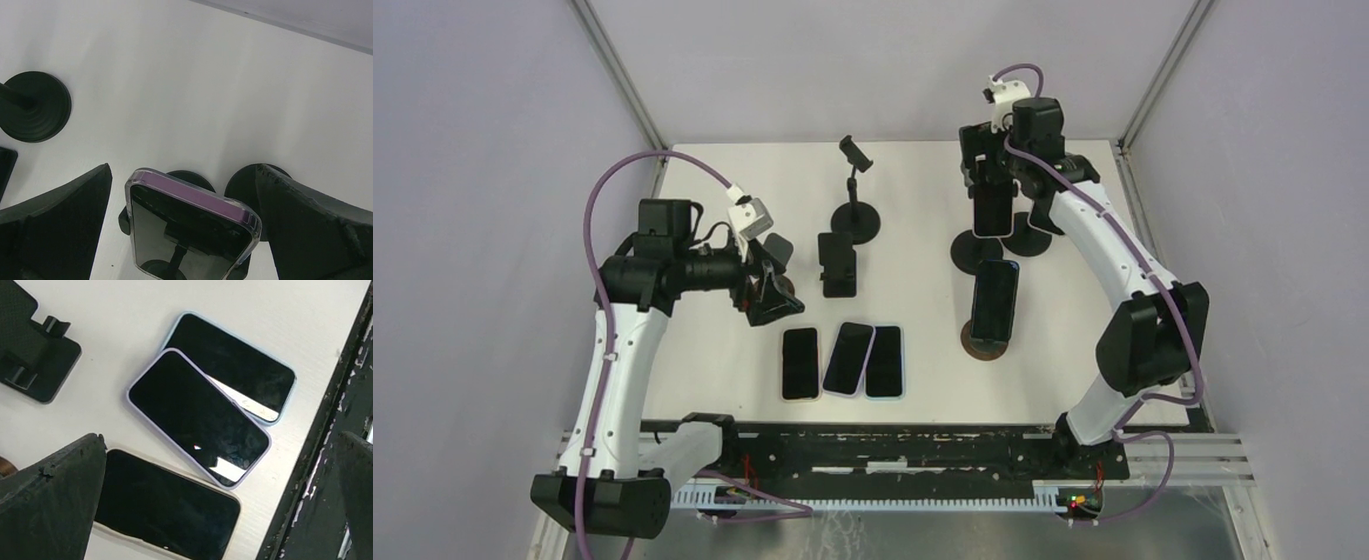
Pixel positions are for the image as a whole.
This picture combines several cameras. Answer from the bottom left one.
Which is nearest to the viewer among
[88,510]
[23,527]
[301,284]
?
[23,527]

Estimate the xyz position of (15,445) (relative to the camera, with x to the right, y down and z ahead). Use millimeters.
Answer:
(-161, 23, 393)

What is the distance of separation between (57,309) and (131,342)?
8.3cm

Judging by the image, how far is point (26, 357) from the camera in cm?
34.8

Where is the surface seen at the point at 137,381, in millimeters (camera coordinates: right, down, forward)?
(-49, -40, 407)

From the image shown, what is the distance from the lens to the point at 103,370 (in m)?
0.42

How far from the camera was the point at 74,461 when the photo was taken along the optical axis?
0.12 m

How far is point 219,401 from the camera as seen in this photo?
16.18 inches

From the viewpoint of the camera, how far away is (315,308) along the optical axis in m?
0.47

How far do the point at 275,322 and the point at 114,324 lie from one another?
0.19m

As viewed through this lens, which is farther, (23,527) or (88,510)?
(88,510)

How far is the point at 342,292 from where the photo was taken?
18.98 inches

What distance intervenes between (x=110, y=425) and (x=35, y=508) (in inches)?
12.35

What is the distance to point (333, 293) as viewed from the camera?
480 millimetres

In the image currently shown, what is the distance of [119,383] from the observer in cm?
41.8

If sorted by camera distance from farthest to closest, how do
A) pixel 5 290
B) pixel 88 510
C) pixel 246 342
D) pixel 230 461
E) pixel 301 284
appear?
pixel 301 284, pixel 246 342, pixel 230 461, pixel 5 290, pixel 88 510

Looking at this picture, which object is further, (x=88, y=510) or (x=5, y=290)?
(x=5, y=290)

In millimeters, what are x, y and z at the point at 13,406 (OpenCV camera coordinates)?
(-166, -14, 398)

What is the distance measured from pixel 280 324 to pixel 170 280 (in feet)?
0.46

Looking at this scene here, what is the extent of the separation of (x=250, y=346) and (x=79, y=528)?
0.35m

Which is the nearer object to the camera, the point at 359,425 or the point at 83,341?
the point at 83,341

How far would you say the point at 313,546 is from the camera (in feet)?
1.38

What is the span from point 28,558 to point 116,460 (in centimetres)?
29.9
